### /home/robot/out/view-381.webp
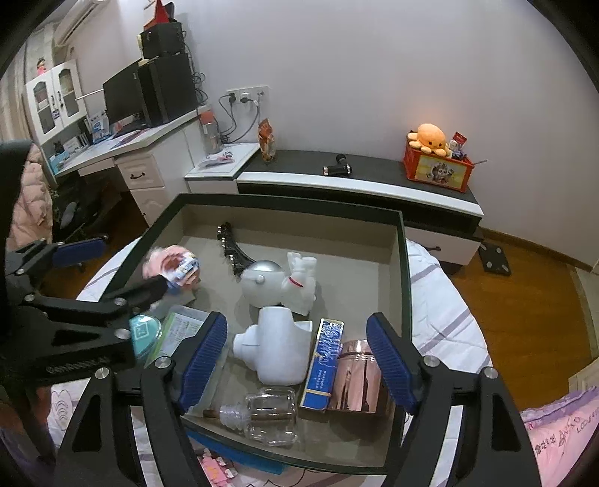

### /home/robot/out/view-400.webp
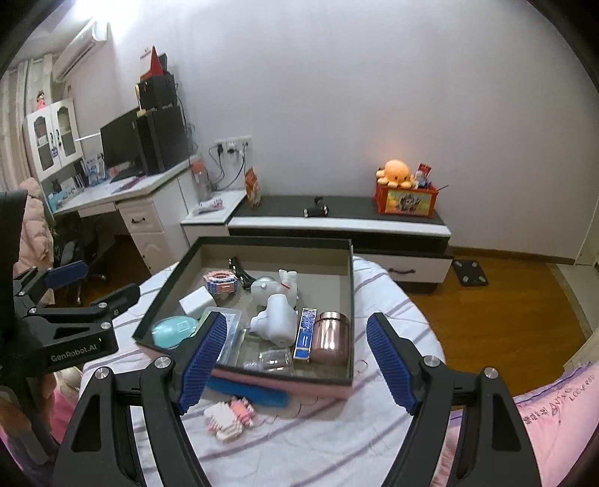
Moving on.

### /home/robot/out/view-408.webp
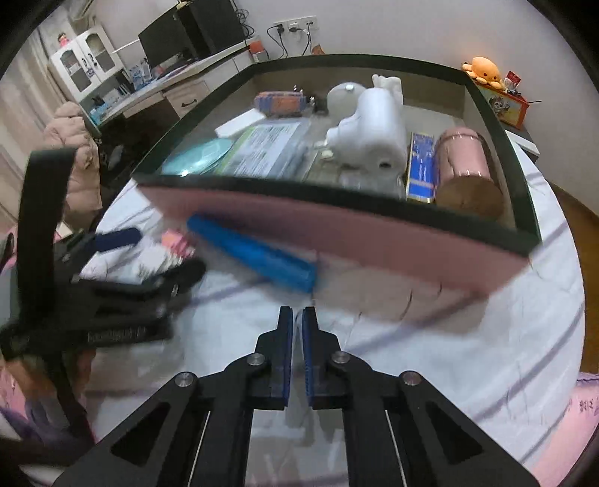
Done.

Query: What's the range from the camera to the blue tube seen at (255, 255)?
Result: 13.2 cm.
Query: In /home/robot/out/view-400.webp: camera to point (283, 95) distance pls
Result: 103.2 cm.
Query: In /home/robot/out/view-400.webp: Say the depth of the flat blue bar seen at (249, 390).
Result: 22.1 cm.
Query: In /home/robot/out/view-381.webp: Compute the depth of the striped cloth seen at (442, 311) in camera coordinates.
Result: 19.7 cm.
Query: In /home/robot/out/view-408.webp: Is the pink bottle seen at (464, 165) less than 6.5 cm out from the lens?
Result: No.
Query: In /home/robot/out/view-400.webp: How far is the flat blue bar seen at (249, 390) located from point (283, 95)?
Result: 130.5 cm.
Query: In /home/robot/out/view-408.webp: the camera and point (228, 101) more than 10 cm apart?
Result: Yes.
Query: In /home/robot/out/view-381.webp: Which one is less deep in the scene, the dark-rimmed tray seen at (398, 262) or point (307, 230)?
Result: The dark-rimmed tray seen at (398, 262).
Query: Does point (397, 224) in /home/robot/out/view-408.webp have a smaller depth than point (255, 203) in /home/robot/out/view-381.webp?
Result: Yes.
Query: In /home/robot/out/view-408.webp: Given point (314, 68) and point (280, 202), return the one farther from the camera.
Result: Point (314, 68).
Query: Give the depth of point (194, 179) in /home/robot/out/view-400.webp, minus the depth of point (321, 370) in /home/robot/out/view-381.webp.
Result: 112.3 cm.
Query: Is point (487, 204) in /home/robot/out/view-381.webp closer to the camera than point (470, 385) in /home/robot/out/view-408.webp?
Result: No.
